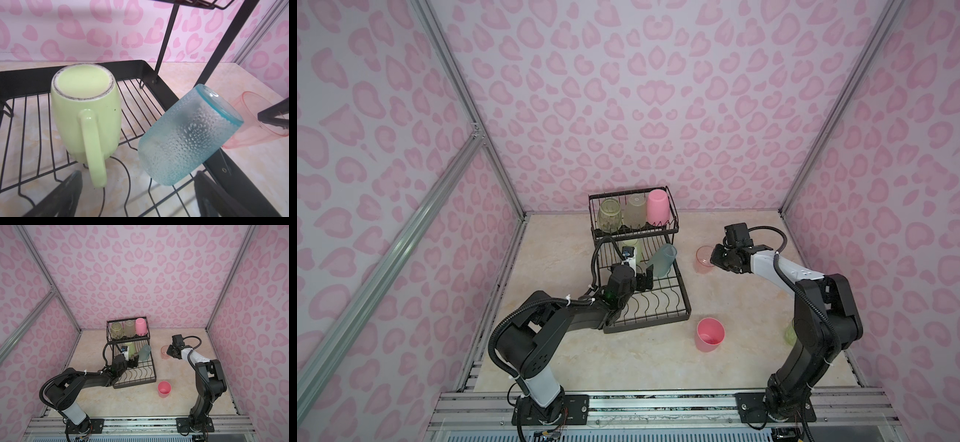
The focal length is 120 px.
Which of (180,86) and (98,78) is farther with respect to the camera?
(180,86)

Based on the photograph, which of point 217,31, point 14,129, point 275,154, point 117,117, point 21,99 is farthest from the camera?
point 217,31

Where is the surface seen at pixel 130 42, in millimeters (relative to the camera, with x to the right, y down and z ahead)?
(-49, -206, 404)

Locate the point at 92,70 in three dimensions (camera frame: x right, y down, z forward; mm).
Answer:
(-57, -38, 127)

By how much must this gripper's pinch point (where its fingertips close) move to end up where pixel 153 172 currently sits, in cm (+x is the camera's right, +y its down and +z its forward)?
(1.8, 2.7, 6.5)

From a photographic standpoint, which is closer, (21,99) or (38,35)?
(21,99)

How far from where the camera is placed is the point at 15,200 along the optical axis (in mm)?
140

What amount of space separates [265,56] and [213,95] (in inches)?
25.38

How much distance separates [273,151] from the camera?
0.295 metres

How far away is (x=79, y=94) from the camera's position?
0.341 feet

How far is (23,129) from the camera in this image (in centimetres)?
18.8

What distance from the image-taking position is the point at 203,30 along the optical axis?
0.470 m

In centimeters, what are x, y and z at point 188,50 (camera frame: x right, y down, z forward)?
(17.7, -22.2, 50.9)

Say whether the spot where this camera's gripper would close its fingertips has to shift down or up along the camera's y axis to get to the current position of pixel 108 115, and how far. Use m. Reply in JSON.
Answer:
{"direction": "up", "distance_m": 0.045}

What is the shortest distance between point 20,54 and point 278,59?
0.911m

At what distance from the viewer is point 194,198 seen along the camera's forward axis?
0.191 metres

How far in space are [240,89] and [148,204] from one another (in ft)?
1.548

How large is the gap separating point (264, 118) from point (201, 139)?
0.629ft

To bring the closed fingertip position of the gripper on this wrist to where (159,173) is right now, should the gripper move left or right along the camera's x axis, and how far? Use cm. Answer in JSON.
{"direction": "right", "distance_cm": 2.5}

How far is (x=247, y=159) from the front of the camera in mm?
264

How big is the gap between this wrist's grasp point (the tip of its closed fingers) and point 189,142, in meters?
0.068

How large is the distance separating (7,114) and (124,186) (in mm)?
225

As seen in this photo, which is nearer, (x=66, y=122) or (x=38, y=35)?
(x=66, y=122)

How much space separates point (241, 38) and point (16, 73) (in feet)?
2.531

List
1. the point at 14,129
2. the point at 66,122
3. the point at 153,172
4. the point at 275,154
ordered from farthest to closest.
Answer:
the point at 275,154
the point at 14,129
the point at 153,172
the point at 66,122

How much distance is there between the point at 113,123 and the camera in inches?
5.24

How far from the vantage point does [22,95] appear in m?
0.207
